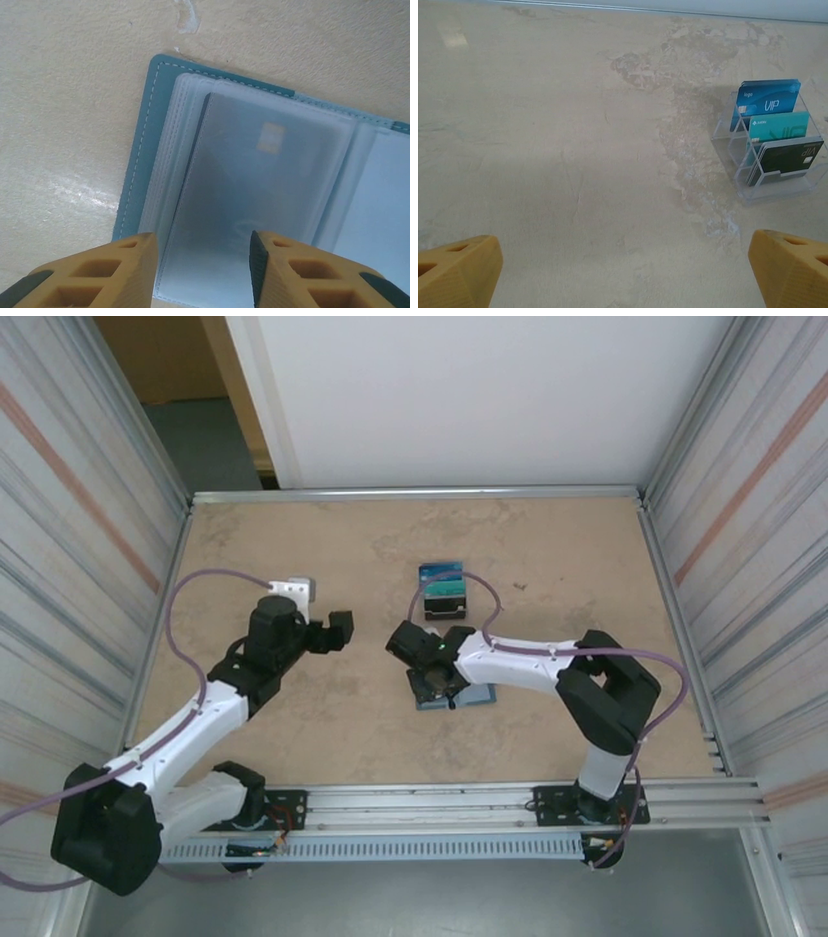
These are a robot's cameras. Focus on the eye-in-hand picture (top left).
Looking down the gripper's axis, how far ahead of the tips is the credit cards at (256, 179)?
~1.6 cm
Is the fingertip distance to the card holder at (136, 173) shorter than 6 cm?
yep
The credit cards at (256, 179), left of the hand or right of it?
right
